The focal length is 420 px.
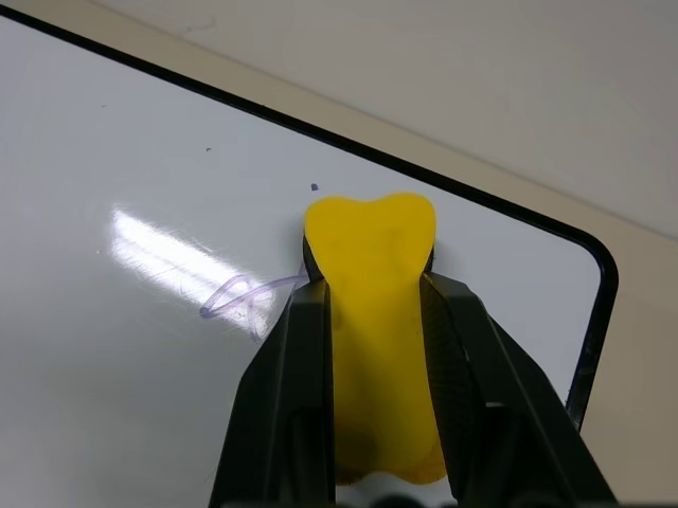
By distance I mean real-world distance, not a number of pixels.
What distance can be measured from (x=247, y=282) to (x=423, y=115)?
8.7cm

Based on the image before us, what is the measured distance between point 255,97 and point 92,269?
7.7 cm

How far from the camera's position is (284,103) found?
14.5cm

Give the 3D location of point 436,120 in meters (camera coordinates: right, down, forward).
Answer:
(0.037, -0.048, 0.151)

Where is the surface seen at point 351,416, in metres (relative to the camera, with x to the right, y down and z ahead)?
(0.004, 0.037, 0.094)

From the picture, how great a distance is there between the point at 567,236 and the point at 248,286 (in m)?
0.097

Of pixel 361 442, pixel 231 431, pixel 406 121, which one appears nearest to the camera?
pixel 231 431

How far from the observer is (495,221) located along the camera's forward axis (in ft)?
0.420

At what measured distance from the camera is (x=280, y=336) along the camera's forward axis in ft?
0.246

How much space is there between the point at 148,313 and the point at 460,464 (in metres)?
0.090

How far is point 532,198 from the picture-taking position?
134mm

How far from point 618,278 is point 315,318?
0.097 metres

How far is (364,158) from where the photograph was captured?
138 millimetres

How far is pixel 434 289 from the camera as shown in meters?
0.087

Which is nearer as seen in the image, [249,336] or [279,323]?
[279,323]

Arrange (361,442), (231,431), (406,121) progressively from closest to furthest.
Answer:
(231,431)
(361,442)
(406,121)

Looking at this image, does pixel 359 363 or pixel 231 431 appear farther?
pixel 359 363

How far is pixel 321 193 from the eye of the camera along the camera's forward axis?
0.131 meters

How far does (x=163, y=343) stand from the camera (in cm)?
11.5

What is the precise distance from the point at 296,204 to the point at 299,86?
0.051 m

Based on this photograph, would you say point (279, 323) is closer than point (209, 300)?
Yes

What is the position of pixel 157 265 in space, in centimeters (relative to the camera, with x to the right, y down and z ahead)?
(-5.2, 0.3, 12.2)

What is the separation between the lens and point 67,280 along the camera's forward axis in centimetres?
12.1
